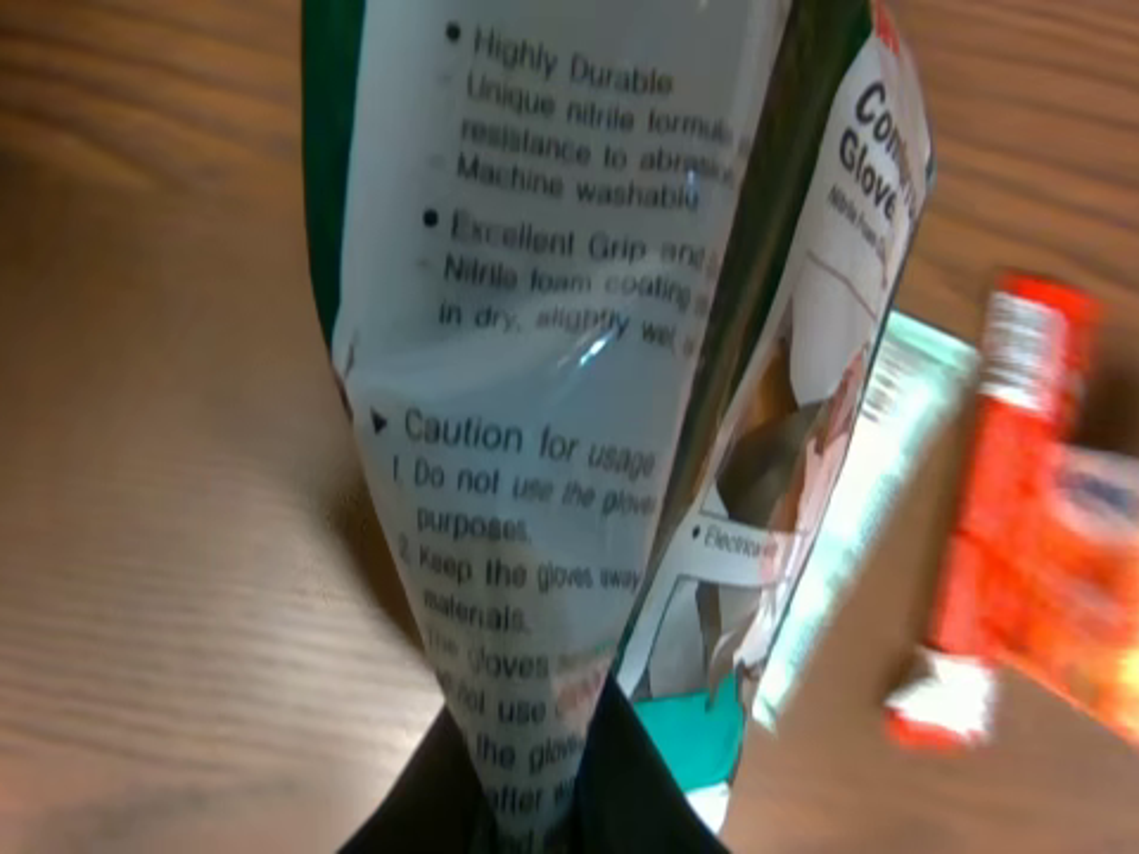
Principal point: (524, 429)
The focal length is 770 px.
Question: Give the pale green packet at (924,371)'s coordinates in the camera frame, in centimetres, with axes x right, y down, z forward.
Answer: (12.8, -1.8, 24.6)

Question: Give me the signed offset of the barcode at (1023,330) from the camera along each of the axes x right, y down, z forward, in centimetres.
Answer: (16.0, -3.1, 24.5)

